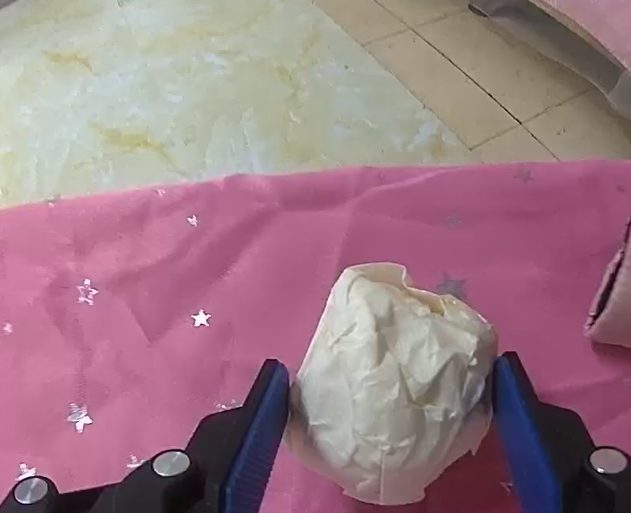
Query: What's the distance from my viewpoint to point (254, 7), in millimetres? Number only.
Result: 1523
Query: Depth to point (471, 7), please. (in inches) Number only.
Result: 57.5
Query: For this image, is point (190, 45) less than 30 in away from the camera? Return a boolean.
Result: false
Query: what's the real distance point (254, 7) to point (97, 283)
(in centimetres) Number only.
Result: 160.6
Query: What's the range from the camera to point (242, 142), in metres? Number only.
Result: 1.211
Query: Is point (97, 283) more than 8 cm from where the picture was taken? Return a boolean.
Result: true
